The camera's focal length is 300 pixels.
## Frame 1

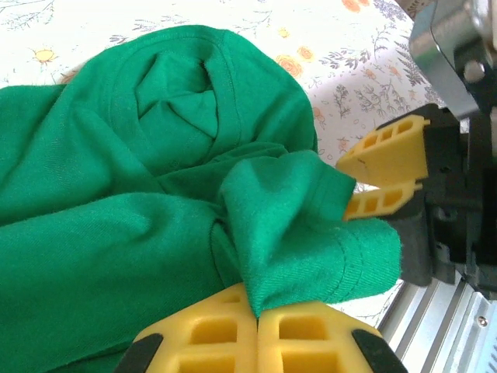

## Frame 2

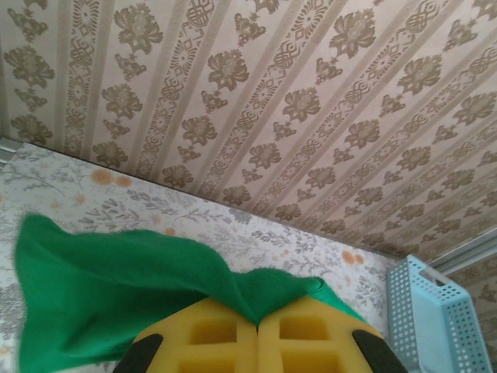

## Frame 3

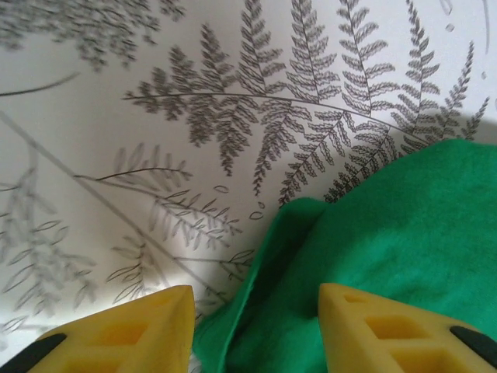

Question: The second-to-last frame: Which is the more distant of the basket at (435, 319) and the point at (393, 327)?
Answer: The basket at (435, 319), I'd say.

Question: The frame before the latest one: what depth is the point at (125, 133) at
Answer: Its depth is about 57.2 centimeters.

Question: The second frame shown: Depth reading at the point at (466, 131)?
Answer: The camera is 57.4 centimeters from the point at (466, 131).

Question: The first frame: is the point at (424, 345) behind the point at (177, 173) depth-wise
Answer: yes

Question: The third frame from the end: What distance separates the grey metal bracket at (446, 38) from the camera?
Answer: Maybe 10.1 centimeters.

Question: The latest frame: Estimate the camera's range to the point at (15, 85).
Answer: Close to 7.9 centimeters.

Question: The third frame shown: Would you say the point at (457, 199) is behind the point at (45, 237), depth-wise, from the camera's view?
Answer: yes

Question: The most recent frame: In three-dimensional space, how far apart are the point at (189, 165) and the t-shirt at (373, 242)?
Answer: Roughly 6.5 centimeters in a straight line.

